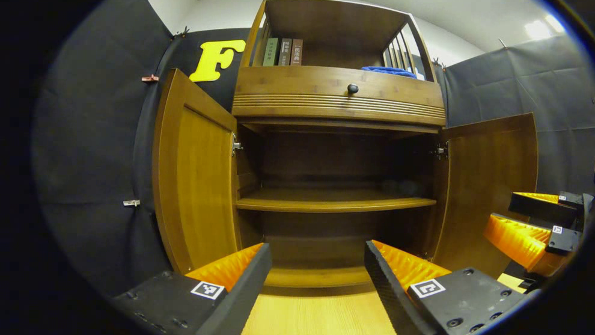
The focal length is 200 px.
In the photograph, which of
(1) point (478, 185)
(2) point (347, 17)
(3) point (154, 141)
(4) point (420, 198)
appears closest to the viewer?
(3) point (154, 141)

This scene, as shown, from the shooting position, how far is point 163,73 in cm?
77.1

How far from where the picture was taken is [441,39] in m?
1.299

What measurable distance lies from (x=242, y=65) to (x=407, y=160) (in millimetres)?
660

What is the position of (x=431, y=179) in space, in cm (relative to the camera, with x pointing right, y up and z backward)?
(39.7, -4.9, -47.5)

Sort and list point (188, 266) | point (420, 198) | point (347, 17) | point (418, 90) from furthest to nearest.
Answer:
1. point (347, 17)
2. point (420, 198)
3. point (418, 90)
4. point (188, 266)

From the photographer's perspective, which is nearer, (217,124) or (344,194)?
(217,124)

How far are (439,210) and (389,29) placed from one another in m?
0.860

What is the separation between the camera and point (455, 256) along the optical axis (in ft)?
1.072

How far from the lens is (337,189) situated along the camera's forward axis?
0.771 m

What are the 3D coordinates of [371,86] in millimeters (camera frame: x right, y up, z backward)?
(182, 228, -416)

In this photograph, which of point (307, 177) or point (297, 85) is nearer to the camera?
point (297, 85)

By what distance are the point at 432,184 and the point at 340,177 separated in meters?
0.413

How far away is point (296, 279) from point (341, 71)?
692 mm

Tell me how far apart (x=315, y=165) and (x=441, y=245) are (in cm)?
60.5

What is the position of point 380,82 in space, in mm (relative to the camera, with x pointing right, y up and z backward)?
(212, 248, -415)

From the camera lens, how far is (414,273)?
7.8 centimetres

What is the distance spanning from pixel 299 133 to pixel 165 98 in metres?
0.689

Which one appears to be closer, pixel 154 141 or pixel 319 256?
pixel 154 141

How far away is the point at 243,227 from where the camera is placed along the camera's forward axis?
50.3 centimetres

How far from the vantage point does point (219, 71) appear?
0.836m

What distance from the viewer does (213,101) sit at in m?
0.275

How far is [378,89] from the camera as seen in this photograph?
0.415 meters
